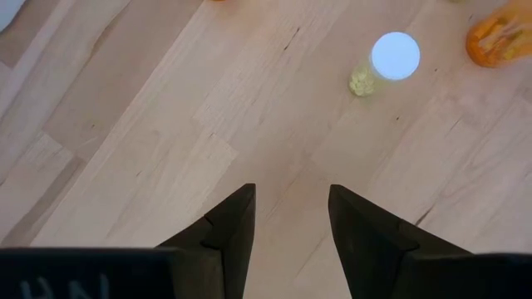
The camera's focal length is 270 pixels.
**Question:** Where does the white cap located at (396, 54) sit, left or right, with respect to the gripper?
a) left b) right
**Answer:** b) right

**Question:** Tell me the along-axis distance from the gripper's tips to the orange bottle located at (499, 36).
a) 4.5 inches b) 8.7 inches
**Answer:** a) 4.5 inches

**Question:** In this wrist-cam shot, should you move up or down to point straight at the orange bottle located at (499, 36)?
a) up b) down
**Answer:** a) up

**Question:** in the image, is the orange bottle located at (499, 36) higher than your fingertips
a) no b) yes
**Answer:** b) yes

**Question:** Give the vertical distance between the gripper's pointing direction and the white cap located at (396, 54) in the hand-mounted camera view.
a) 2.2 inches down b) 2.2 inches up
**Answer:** b) 2.2 inches up

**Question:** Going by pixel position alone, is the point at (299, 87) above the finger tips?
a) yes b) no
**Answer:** a) yes

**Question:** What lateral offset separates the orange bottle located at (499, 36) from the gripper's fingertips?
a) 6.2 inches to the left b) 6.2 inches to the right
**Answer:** b) 6.2 inches to the right

